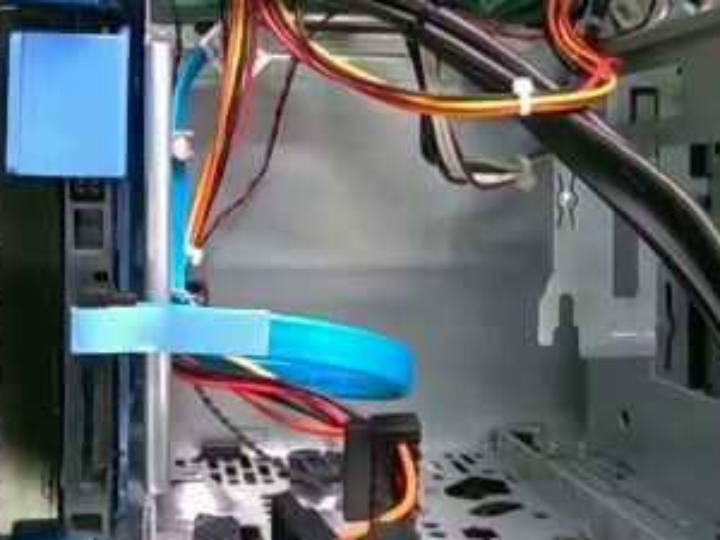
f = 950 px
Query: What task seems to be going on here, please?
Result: Working inside a computer case
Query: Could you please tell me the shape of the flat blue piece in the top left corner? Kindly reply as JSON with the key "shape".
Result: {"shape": "rectangular"}
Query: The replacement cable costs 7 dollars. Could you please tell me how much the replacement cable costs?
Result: 7 dollars
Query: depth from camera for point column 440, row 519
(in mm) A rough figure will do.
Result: Roughly 273 mm.
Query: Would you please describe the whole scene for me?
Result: This is a view into an open metal case that looks like the inside of a computer. Bundles of red, orange, yellow and black wires run across it, along with a thick black cable and a bright blue flat cable. Blue parts line the left side, and there is perforated metal near the bottom.
